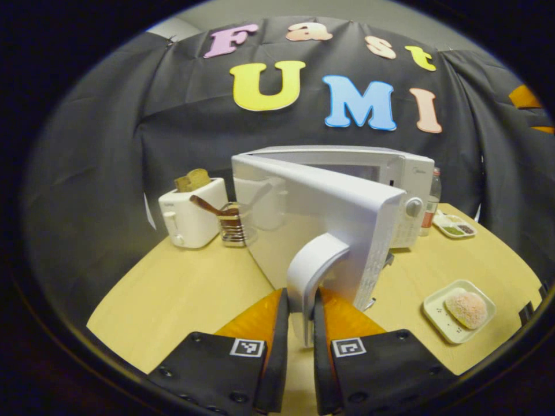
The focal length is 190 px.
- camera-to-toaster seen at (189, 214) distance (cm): 44
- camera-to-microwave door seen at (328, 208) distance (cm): 12
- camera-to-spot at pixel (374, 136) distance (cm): 71
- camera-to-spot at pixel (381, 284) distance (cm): 30
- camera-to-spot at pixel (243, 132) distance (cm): 74
